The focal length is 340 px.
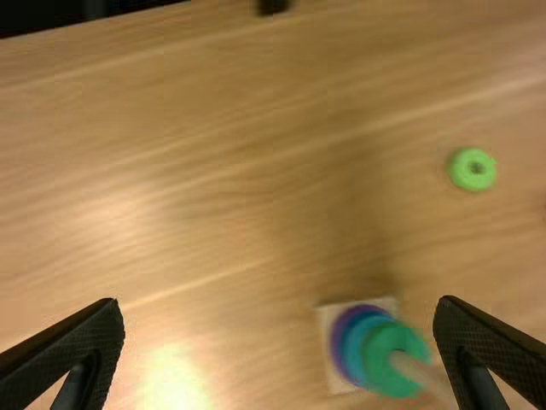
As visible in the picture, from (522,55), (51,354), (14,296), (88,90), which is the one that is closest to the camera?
(51,354)

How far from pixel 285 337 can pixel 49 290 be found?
0.819ft

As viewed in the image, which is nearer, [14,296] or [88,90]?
[14,296]

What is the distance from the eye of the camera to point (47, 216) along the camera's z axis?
1.173 feet

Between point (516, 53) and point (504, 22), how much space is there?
0.050 meters

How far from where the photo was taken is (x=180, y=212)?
0.371m

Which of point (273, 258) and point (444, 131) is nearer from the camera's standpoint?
point (273, 258)

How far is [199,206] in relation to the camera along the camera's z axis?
1.227 feet

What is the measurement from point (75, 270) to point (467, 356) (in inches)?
14.85

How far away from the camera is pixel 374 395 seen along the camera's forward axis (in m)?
0.344

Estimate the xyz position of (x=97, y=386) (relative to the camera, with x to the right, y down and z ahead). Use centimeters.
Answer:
(-3.8, 3.9, 7.0)

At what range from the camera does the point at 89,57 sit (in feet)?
1.321

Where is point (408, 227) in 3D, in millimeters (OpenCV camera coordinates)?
(154, 28, 389)

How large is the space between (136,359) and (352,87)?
15.65 inches

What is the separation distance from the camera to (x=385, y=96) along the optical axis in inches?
16.76

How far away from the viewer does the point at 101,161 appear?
37.6cm

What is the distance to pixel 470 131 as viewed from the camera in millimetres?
425

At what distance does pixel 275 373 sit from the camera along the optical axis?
341 mm

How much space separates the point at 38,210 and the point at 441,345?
0.408 metres

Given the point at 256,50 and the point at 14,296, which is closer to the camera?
the point at 14,296

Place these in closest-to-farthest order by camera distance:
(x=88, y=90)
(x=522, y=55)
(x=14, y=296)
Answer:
(x=14, y=296) < (x=88, y=90) < (x=522, y=55)

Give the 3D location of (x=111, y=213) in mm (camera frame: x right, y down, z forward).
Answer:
(-181, 11, 364)

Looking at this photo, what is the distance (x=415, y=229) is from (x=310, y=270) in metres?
0.133
